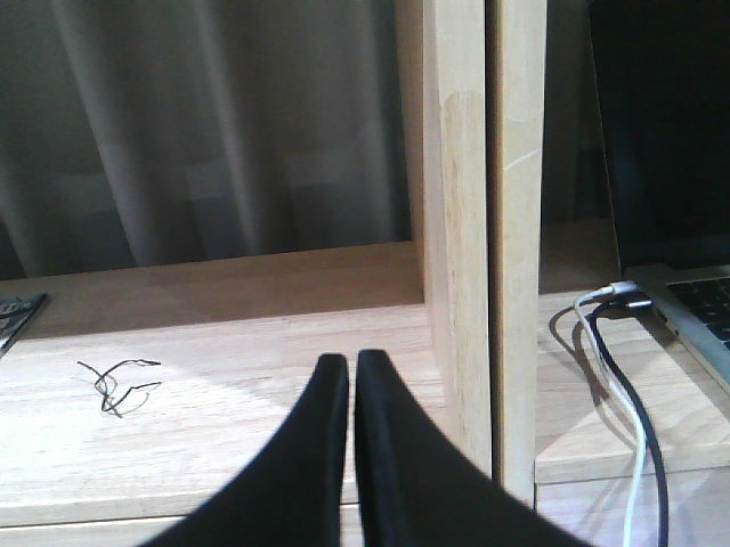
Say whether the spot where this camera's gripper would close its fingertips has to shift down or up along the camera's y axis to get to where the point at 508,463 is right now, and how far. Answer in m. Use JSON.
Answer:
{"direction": "down", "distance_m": 0.085}

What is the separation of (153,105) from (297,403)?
576mm

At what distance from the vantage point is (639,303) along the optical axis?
1.376 ft

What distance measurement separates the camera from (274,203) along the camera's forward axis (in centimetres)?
65.6

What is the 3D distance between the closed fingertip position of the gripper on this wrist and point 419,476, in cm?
4.9

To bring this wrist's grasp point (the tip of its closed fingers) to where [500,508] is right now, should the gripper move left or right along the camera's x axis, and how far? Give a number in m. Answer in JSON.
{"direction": "right", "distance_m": 0.017}

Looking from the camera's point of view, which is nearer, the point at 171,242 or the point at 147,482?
the point at 147,482

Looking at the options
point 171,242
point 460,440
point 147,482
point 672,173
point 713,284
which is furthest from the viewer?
point 171,242

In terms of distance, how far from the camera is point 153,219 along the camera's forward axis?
2.157 feet

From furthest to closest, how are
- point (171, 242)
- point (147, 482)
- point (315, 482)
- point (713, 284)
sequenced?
1. point (171, 242)
2. point (713, 284)
3. point (147, 482)
4. point (315, 482)

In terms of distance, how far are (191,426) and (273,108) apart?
0.364 meters

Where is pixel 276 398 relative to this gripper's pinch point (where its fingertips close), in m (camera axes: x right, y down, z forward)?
(-0.050, 0.070, 0.260)

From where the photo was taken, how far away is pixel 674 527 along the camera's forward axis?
0.311 m

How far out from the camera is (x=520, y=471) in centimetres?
30.9

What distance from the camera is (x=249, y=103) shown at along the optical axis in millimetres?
606

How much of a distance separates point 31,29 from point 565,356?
1.908 feet

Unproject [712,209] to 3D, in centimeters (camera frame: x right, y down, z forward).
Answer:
(29.3, -3.3, 46.1)

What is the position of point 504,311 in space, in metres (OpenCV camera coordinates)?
(0.072, 0.029, 0.264)

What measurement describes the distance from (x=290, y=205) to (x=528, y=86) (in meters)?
0.456

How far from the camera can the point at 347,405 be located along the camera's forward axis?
9.5 cm

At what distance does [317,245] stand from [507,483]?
39.6 cm

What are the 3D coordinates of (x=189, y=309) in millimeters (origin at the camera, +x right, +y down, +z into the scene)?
(-144, 54, 508)

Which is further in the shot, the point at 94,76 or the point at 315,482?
the point at 94,76

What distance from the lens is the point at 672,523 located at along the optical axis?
1.019 feet

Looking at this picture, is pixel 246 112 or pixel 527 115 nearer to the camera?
pixel 527 115

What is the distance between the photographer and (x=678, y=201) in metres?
0.462

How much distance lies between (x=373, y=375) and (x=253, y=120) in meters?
0.549
